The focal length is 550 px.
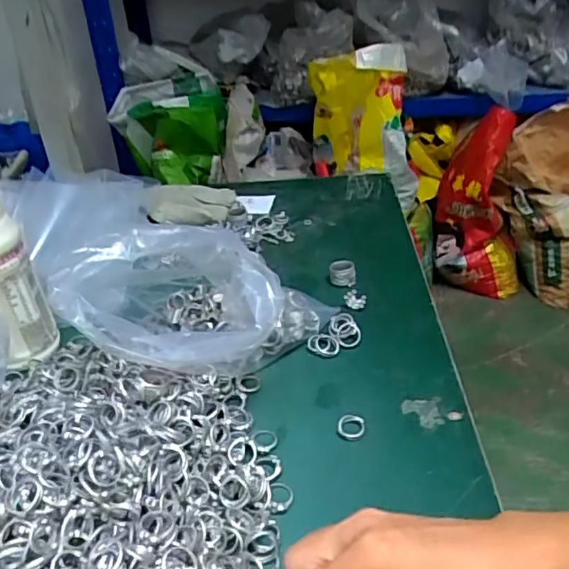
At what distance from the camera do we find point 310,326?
20.88 inches

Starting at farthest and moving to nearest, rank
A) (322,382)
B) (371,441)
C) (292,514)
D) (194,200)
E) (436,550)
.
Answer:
(194,200) > (322,382) > (371,441) > (292,514) > (436,550)

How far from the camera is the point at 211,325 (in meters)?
0.527

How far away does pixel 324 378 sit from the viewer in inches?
19.12

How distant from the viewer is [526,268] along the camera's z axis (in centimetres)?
178.9

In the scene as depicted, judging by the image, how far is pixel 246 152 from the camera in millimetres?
1587

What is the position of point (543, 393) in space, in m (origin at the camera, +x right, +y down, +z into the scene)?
(0.676, 0.283, 1.444)

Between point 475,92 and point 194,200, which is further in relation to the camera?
point 475,92

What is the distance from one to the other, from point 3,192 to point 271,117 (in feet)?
4.283

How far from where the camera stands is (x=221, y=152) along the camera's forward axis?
172.1 centimetres

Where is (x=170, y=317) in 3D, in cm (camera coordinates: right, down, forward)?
(-11.3, 3.3, 54.8)

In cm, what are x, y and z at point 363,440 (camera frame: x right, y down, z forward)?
(6.1, 12.0, 42.6)

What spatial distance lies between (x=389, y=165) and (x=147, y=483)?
4.395 ft

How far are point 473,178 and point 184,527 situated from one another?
1.464 m

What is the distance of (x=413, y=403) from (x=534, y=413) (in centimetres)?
109.0

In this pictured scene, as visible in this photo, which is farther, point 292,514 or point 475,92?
point 475,92

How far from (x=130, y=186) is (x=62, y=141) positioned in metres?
0.108

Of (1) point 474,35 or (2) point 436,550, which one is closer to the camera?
(2) point 436,550

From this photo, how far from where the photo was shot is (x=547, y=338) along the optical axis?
1.615m

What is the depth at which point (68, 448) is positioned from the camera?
14.08 inches

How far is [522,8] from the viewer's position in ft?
5.216

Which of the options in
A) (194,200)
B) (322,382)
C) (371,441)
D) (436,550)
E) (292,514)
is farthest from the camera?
(194,200)

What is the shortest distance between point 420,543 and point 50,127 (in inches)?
25.66
